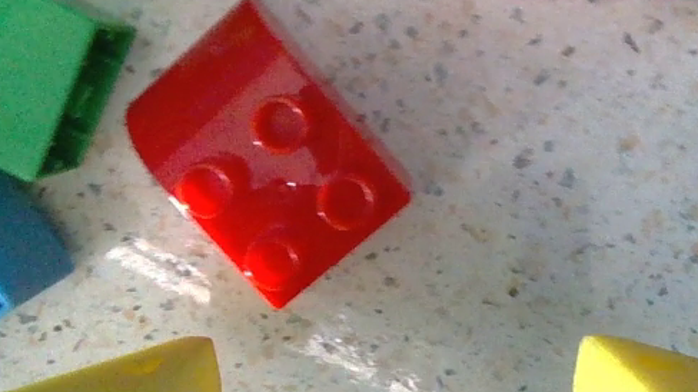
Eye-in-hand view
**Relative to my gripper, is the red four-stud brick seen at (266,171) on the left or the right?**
left

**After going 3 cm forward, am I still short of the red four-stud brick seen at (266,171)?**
no

